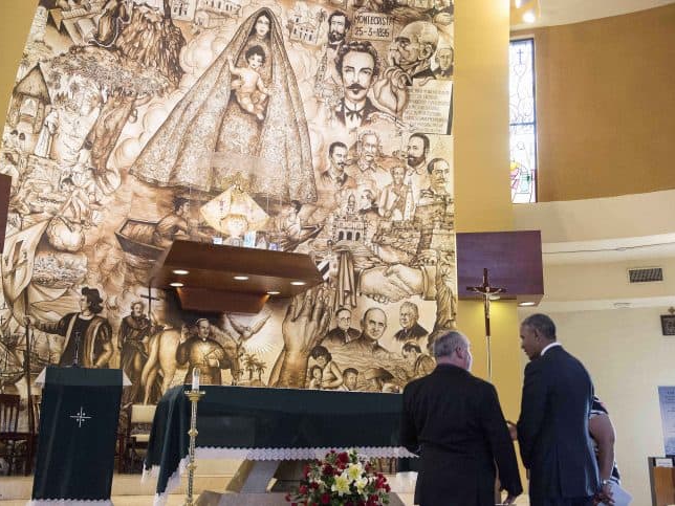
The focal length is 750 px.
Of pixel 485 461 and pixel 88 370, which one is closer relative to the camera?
pixel 485 461

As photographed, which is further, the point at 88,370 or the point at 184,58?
the point at 184,58

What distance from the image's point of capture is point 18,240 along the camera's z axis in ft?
30.0

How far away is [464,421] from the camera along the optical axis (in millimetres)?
3867

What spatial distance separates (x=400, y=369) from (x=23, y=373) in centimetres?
469

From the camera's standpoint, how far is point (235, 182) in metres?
10.3

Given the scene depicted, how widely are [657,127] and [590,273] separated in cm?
290

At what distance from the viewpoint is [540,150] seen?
1238 centimetres

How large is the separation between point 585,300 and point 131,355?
798 centimetres

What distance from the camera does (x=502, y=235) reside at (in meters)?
10.1

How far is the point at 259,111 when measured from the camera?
10601mm

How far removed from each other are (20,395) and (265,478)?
431 centimetres

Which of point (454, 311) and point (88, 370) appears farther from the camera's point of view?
point (454, 311)

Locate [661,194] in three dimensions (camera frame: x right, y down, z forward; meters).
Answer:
(4.89, -0.89, 11.30)

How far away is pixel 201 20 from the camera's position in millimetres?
10548

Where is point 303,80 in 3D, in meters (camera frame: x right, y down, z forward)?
(-0.49, -2.48, 10.80)

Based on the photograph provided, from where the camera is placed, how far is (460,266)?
33.3 ft

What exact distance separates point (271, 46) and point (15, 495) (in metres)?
6.66

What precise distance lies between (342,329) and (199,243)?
8.31 ft

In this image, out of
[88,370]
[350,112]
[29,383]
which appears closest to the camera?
[88,370]

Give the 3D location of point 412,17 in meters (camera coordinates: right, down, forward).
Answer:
(1.11, -3.49, 11.14)

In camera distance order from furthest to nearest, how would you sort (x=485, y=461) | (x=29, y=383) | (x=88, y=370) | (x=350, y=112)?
(x=350, y=112) > (x=29, y=383) > (x=88, y=370) > (x=485, y=461)

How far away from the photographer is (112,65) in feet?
32.8
